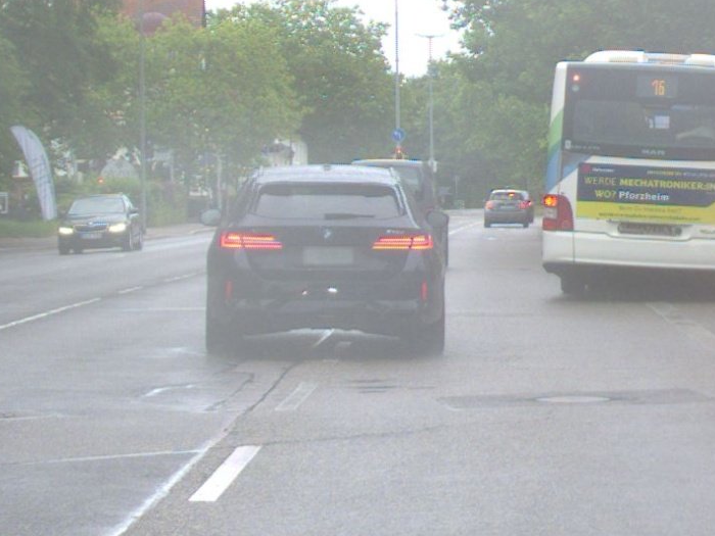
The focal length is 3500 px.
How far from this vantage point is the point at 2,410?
2045 cm

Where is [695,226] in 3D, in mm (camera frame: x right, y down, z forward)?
(3875, -479, 40105)

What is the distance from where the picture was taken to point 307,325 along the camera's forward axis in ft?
87.8

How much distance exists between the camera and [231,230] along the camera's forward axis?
26.7 meters

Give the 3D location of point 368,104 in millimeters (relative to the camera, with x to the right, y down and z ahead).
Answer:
(83, -1235, 26709)

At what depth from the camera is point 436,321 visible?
26.7 m

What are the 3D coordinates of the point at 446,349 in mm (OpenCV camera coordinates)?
(686, 625, 26806)

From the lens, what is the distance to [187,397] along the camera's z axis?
2212 cm

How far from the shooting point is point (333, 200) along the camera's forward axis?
87.7 ft

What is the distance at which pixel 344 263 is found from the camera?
2657 cm

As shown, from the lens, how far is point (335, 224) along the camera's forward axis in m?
26.6

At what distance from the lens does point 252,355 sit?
2697 cm
